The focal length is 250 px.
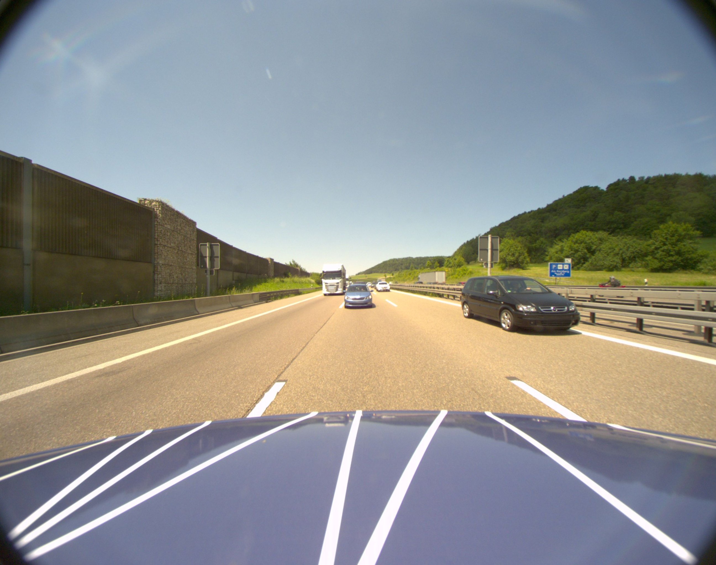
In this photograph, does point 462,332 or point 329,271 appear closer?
point 462,332

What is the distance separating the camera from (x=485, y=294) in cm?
917

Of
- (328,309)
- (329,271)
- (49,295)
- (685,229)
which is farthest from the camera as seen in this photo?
(685,229)

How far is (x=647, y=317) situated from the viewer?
245 inches

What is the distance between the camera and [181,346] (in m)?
7.13

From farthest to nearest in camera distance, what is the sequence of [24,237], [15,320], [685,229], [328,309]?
[685,229], [328,309], [24,237], [15,320]

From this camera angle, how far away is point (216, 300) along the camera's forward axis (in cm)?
1471

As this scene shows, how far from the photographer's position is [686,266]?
4955 centimetres

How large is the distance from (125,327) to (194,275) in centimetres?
954

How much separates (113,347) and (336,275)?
2632 cm

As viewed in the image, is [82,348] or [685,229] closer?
[82,348]

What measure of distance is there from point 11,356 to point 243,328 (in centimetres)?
533

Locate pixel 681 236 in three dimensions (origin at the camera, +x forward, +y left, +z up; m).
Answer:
(51.55, -66.12, 10.11)

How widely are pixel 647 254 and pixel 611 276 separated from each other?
654 inches

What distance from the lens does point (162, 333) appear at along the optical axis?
907cm

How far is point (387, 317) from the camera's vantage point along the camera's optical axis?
37.4 ft

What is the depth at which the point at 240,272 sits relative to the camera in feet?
99.4

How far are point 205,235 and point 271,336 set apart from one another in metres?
16.3

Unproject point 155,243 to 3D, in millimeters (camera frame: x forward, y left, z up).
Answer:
(12982, 10512, 2163)

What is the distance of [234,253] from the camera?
27.9 m

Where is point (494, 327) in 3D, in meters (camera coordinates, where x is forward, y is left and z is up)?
(7.78, -4.17, -1.30)

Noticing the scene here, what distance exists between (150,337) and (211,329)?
5.99 feet

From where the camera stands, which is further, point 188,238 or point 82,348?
point 188,238
